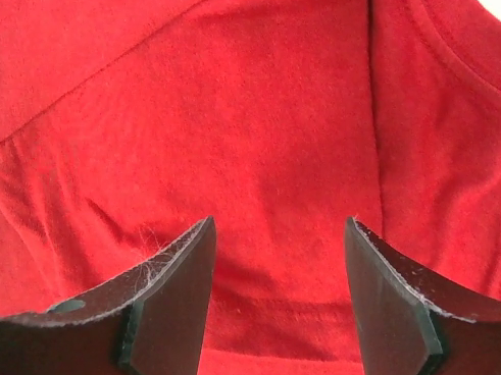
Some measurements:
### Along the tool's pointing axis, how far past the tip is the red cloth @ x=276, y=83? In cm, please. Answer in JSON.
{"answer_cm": 6.0}

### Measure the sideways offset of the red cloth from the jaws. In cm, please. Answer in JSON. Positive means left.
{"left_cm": 0.1}

